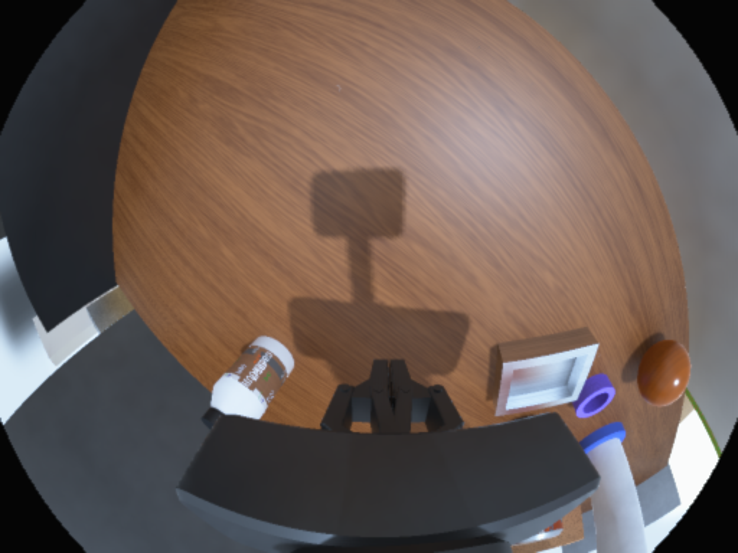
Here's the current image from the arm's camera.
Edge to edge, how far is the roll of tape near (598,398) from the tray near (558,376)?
0.02 metres
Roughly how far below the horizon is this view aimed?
62°
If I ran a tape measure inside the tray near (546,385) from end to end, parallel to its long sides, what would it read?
0.06 metres
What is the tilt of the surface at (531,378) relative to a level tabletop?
0°
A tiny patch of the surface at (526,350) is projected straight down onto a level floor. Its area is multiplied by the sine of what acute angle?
0°
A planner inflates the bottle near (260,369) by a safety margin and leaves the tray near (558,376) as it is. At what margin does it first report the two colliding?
0.18 metres
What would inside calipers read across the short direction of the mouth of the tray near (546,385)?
0.05 metres
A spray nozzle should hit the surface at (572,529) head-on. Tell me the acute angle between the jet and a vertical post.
90°
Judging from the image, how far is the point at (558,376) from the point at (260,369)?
0.26 metres
